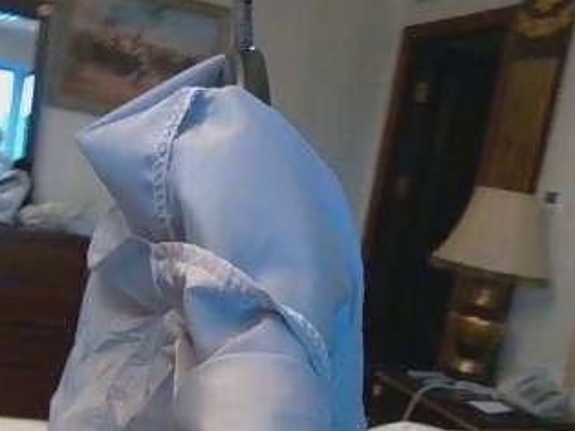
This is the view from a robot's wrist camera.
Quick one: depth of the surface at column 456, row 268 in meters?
2.76
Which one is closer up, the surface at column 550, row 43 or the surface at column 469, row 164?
surface at column 550, row 43
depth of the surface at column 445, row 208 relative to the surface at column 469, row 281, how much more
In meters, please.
1.04
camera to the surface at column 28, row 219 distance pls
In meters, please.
2.91
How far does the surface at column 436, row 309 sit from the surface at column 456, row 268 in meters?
1.23
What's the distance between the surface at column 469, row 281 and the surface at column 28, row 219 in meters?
1.79
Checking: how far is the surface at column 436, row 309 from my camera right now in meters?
3.94
